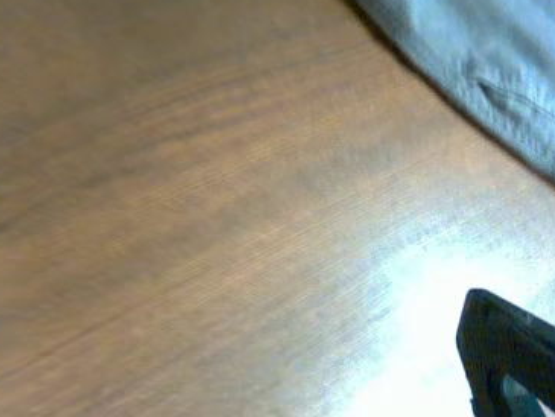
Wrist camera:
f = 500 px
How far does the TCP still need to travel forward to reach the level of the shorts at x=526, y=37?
approx. 0.315 m
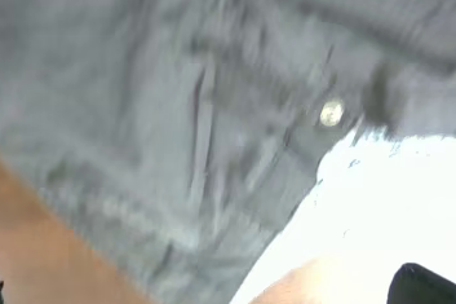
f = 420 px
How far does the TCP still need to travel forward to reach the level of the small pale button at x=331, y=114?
approx. 0.235 m
